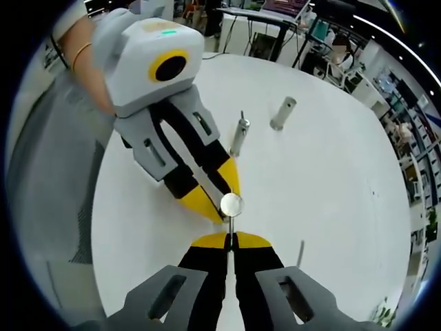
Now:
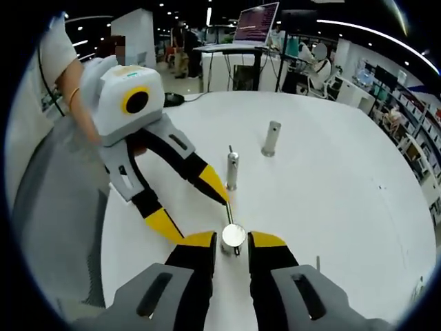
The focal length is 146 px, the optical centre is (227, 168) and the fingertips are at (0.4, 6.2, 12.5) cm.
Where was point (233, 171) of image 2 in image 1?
[241, 137]
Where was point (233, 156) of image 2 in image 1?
[245, 123]
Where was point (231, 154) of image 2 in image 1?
[243, 121]
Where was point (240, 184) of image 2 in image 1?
[243, 151]
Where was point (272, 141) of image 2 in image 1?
[283, 116]
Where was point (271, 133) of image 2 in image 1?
[285, 108]
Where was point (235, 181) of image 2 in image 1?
[239, 147]
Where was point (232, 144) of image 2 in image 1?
[244, 110]
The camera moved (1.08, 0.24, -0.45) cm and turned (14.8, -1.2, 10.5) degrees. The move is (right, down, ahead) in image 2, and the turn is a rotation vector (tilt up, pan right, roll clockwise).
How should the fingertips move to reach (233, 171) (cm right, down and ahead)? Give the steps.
Same point in image 1: (241, 137)
Lens distortion: too large to triangulate
Depth by eye ≈ 18.1 cm
Right of the camera = (x - centre x) · depth / focal length = (233 - 227) · 18.1 / 146 = 0.7 cm
Down from the camera = (y - centre y) · depth / focal length = (171 - 168) · 18.1 / 146 = 0.4 cm
Offset = (right, down, depth) - fingertips = (0.7, 0.4, 18.1) - (0.4, 6.2, 12.5) = (0.3, -5.8, 5.6) cm
Between the fingers? no
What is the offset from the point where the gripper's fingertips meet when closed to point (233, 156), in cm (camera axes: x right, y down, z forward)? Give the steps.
Same point in image 1: (245, 123)
Lens distortion: small
Corrected for the turn = (245, 123) rotated by (-14.8, 1.2, -10.5) degrees = (242, 159)
Parallax in x = 242 - 233 = 9 px, too small to triangulate
Depth by eye ≈ 16.8 cm
Right of the camera = (x - centre x) · depth / focal length = (233 - 227) · 16.8 / 146 = 0.7 cm
Down from the camera = (y - centre y) · depth / focal length = (156 - 168) · 16.8 / 146 = -1.4 cm
Offset = (right, down, depth) - fingertips = (0.7, -1.4, 16.8) - (0.4, 6.2, 12.5) = (0.3, -7.6, 4.3) cm
Between the fingers? no
